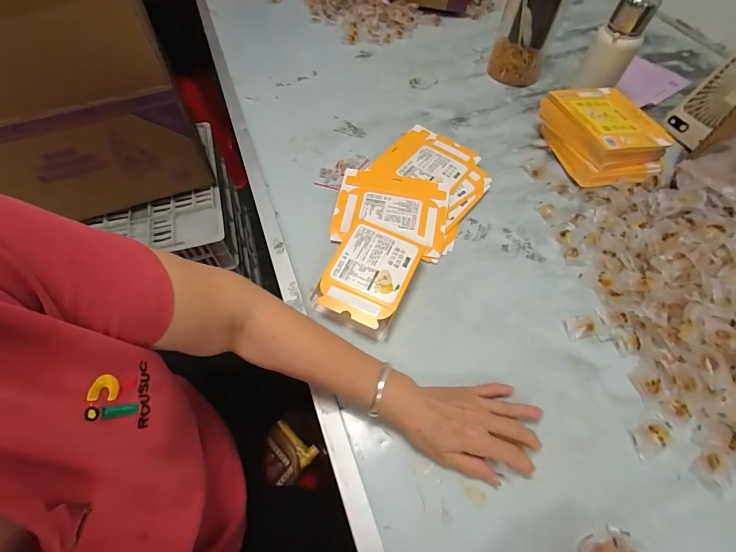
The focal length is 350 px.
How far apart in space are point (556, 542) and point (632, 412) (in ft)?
0.566

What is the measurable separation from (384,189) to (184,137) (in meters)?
0.479

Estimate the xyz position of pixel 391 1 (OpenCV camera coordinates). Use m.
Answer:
(0.057, -0.664, 0.850)

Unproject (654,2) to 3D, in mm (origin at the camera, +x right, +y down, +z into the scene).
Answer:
(474, -452, 582)

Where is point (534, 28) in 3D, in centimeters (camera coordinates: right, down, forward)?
(33.3, -49.5, 70.4)

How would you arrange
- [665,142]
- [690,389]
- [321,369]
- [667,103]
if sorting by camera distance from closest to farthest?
[321,369] < [690,389] < [665,142] < [667,103]

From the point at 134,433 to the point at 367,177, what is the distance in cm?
45.4

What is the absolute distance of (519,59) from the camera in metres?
0.708

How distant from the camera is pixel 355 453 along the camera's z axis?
384 millimetres

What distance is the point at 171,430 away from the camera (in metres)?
0.268

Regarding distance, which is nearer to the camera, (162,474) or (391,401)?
(162,474)

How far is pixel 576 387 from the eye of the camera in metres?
0.428

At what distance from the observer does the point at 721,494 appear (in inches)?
14.44

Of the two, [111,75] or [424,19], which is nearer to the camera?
[111,75]

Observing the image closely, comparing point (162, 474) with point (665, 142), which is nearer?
point (162, 474)

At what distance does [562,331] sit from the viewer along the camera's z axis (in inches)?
18.17

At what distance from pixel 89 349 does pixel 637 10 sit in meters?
0.878

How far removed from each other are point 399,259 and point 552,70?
2.203 ft

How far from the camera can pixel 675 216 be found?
0.507 m

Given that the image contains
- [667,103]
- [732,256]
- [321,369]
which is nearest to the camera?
[321,369]

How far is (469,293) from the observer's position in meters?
0.495

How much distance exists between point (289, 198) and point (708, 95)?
2.520 ft

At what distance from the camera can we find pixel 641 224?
0.522 meters
